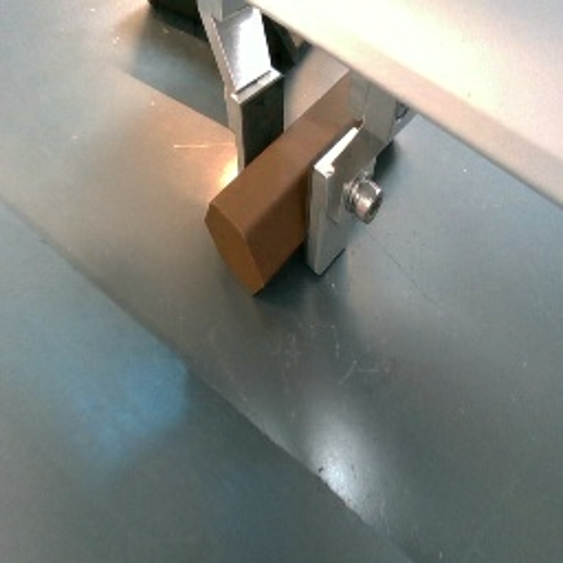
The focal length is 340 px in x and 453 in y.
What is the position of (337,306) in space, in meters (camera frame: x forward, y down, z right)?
(0.134, 0.007, 0.024)

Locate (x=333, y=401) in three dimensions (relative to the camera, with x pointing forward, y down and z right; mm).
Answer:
(119, 31, 20)

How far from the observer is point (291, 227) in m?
0.13

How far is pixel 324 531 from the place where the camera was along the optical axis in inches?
3.53

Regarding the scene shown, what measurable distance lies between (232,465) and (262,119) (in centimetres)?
9.5

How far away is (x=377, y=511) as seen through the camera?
0.342ft

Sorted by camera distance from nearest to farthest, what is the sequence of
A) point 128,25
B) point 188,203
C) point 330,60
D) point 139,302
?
point 139,302, point 188,203, point 330,60, point 128,25

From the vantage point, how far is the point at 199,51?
0.21 metres

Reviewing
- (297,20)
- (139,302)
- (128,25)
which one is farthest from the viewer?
(128,25)

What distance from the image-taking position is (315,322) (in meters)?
0.13

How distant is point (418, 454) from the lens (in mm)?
111

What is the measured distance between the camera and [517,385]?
11.9 cm

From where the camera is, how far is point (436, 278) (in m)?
0.14

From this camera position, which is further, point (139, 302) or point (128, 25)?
point (128, 25)

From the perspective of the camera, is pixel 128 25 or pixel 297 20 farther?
pixel 128 25

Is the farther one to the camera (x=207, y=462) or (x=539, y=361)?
(x=539, y=361)

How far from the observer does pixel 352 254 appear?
0.14m

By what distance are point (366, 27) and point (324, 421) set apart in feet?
0.29

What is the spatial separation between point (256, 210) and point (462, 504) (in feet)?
0.31

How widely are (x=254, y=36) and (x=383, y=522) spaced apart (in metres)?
0.13

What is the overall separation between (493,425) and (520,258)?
0.191ft

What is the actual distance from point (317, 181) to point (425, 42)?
5.2cm

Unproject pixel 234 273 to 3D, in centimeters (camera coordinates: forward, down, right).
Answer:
(14.3, -0.2, -1.7)
